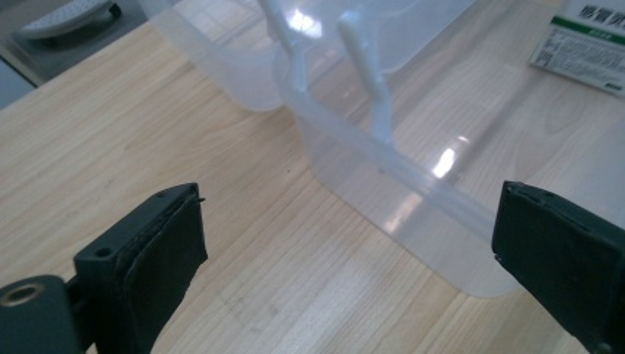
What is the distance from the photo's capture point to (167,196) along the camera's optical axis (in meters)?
0.081

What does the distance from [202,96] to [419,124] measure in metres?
0.219

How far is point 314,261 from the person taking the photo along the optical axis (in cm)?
22.3

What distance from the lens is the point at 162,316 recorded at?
7.1cm

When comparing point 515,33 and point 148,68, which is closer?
point 515,33

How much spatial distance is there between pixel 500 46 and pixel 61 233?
0.435 m

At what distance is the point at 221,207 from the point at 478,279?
7.54 inches

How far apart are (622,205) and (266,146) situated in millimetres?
264

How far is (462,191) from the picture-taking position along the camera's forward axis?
0.768 feet

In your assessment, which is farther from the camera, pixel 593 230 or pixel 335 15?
pixel 335 15

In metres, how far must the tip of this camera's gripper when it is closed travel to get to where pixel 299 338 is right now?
0.129

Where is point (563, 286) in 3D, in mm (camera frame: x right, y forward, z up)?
(58, 73, -25)

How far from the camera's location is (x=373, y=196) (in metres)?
0.243

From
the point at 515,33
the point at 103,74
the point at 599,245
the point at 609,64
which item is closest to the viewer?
the point at 599,245

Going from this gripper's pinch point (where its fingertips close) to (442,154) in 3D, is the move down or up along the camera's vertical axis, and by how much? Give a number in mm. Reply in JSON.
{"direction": "up", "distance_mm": 24}

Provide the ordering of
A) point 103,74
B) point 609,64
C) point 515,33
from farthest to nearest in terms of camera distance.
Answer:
point 103,74 → point 515,33 → point 609,64

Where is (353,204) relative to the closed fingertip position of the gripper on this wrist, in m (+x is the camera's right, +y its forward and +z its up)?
(0.021, 0.130, -0.015)

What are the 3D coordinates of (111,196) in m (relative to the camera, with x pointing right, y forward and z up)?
(-0.177, 0.280, -0.018)

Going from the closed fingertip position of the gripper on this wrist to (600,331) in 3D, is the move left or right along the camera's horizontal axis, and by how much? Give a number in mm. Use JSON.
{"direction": "right", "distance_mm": 48}

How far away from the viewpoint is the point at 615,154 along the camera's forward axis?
0.232 meters

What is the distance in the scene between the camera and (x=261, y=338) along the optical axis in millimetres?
202

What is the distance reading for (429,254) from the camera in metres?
0.214

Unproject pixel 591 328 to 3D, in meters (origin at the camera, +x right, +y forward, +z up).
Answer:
(0.059, 0.066, -0.032)

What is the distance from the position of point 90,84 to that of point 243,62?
19.9cm

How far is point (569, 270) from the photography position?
7.1 cm

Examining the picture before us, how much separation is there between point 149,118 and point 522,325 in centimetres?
35.5
